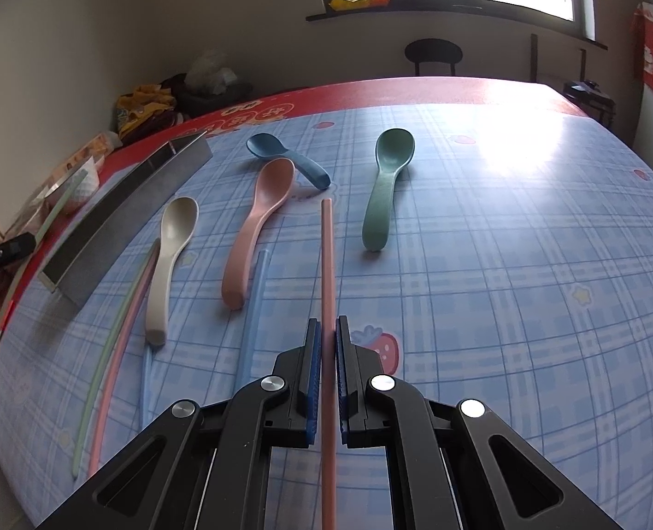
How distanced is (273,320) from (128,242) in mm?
219

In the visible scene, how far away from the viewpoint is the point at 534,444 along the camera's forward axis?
0.271 feet

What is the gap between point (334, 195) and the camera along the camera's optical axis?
231 millimetres

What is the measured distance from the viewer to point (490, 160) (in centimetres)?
22.8

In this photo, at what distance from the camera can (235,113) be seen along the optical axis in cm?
51.3

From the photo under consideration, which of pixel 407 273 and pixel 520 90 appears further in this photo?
pixel 520 90

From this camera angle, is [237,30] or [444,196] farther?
[237,30]

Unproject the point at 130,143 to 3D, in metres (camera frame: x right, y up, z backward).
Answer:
(-0.662, 0.408, -0.729)

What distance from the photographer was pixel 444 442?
0.058 meters

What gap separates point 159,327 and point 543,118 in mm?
513

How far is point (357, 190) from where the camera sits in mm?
230

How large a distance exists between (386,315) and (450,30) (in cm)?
134.5

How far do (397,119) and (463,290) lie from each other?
0.270 meters

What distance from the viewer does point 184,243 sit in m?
0.218

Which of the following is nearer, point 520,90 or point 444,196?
point 444,196

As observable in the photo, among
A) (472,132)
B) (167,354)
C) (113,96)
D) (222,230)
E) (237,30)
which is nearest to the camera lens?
(167,354)

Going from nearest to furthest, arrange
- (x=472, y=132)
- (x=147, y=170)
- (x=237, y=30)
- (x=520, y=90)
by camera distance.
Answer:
(x=472, y=132) < (x=147, y=170) < (x=520, y=90) < (x=237, y=30)

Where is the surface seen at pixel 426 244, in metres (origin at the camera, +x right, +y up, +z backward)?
(0.065, 0.013, -0.176)

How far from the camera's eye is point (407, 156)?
231 mm

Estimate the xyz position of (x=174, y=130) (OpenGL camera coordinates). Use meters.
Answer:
(-0.374, 0.330, -0.573)

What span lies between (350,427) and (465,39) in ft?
4.690

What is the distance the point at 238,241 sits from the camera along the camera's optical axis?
0.610 ft

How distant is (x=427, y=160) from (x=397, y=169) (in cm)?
5.7
